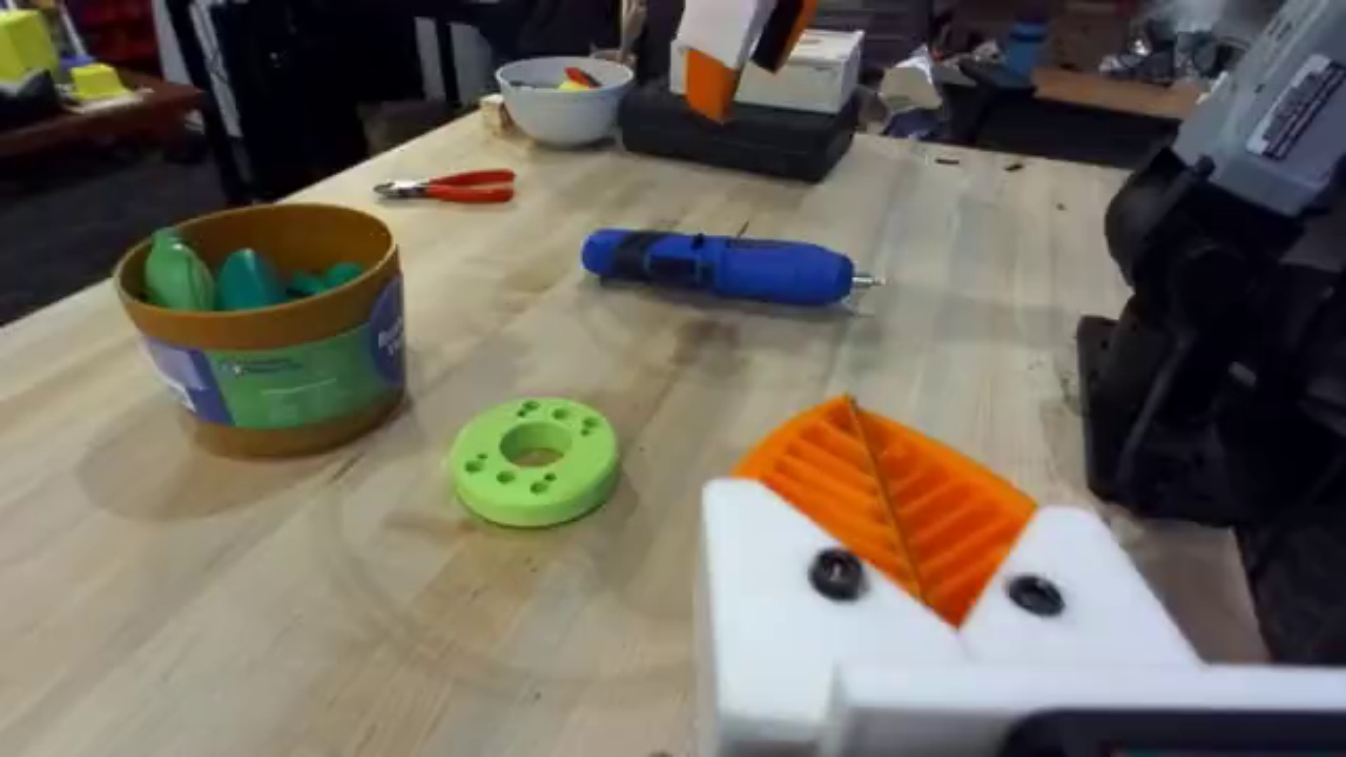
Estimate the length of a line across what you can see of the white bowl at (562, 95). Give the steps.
Real size ≈ 12.5 cm
Edges: (503, 101), (619, 101)
Size in the image = 619 - 503 = 116 px
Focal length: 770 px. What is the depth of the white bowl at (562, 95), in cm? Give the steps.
Depth = focal length × real size / size in the image = 770 × 12.5 / 116 = 83.0 cm
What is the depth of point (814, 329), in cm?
55.4
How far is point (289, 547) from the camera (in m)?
0.374
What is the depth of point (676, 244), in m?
0.579
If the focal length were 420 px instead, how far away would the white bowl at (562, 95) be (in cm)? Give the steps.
Depth = focal length × real size / size in the image = 420 × 12.5 / 116 = 45.3 cm
